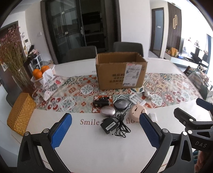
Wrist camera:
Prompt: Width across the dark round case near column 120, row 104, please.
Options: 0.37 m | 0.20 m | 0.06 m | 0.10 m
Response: 0.06 m

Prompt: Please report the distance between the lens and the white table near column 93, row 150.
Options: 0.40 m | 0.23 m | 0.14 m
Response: 0.23 m

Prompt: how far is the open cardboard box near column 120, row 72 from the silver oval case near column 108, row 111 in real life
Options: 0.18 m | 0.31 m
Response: 0.18 m

